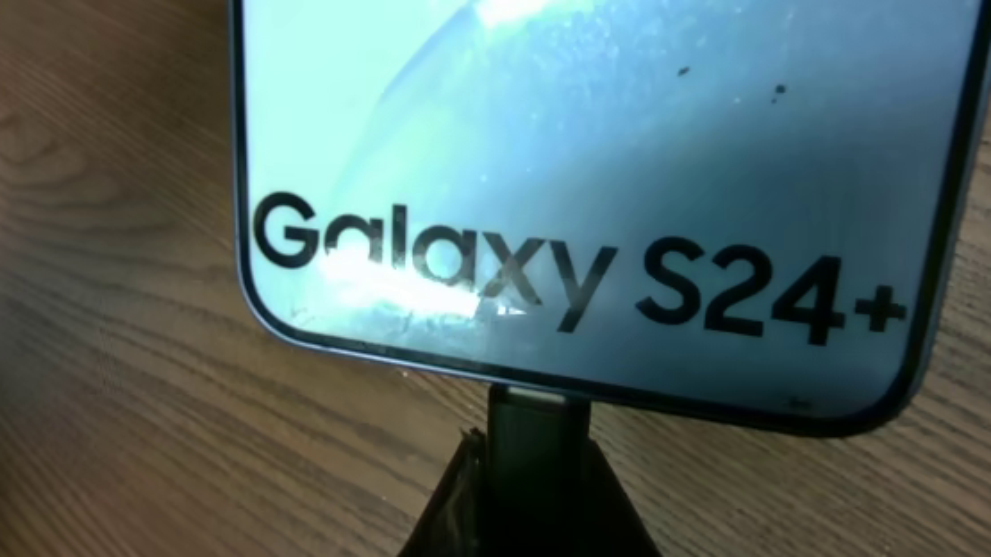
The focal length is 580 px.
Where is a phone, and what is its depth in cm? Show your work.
Pixel: (607, 115)
Edges: (236, 185), (966, 185)
Apparent size = 966 - 236 = 730 px
True size ≈ 7.5 cm
Distance = focal length · true size / apparent size = 580 · 7.5 / 730 = 6.0 cm
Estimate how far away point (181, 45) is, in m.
0.258
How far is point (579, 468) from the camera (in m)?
0.073
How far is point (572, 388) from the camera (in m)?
0.063
